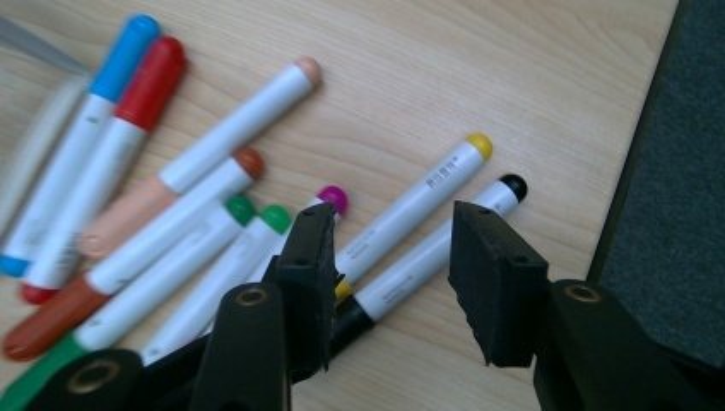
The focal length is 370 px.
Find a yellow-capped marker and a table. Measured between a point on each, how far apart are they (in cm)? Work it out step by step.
Yellow-capped marker: pixel (419, 209), depth ≈ 16.7 cm
Table: pixel (515, 77), depth ≈ 18.4 cm
Difference across the image ≈ 8.3 cm
Depth difference = 18.4 - 16.7 = 1.7 cm
Straight-line distance = √(difference across the image² + depth difference²) = √(8.3² + 1.7²) = 8.5 cm
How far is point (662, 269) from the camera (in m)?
0.78
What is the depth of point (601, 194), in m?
0.17
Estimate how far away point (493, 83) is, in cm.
18.4
